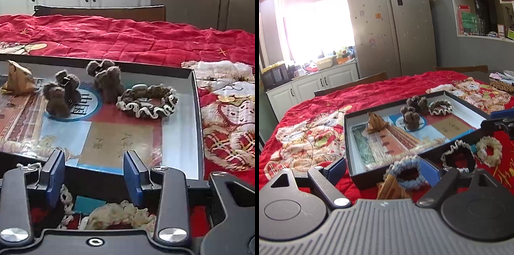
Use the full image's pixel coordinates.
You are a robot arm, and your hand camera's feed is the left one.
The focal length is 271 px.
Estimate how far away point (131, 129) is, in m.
0.305
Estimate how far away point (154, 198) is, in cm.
9.0
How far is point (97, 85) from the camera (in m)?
0.357
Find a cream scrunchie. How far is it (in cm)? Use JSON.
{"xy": [122, 216], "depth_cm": 19.4}
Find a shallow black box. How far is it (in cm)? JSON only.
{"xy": [196, 116], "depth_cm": 28.2}
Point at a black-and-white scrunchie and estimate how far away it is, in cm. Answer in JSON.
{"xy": [66, 200], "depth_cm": 20.5}
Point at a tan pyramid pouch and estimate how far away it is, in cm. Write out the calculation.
Location: (18, 80)
Edge pixels: (18, 95), (24, 67)
Span in pixels = √((24 - 18)² + (95 - 67)²) = 29 px
True span ≈ 4.1 cm
Depth = focal length × true span / span in pixels = 271 × 4.1 / 29 = 38.3 cm
